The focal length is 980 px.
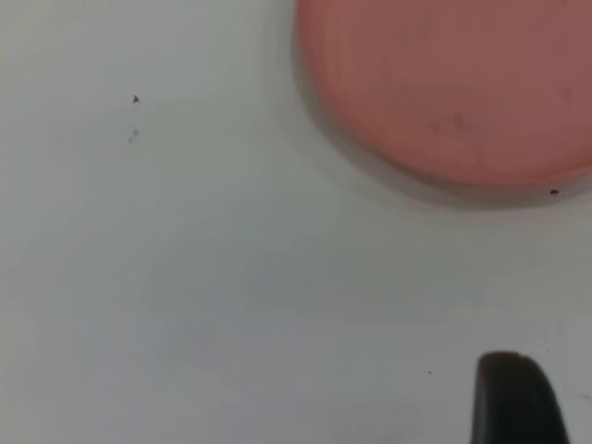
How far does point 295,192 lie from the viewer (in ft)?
1.543

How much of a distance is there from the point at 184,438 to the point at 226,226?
100mm

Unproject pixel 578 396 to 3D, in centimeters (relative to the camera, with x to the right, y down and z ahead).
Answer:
(12.1, 7.5, 42.1)

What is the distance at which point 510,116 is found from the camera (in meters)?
0.473

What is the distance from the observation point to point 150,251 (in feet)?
1.517

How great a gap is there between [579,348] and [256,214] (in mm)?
158

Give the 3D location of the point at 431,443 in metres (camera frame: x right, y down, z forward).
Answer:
(0.057, 0.093, 0.417)

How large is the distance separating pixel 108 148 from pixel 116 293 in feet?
0.251

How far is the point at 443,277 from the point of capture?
44.7 centimetres

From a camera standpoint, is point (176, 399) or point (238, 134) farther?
point (238, 134)

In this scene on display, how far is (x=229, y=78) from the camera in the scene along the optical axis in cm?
49.9

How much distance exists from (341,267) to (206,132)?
0.098 m

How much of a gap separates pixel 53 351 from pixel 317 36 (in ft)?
0.651

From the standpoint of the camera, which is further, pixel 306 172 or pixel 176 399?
pixel 306 172

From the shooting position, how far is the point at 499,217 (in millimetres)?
458

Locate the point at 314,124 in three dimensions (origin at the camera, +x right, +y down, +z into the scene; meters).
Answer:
(0.009, -0.048, 0.484)

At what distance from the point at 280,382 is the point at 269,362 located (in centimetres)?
1.0

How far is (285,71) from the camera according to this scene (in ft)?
1.635

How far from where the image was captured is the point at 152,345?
444 mm

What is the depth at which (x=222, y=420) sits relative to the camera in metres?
0.427

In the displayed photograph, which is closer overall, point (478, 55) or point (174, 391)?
point (174, 391)
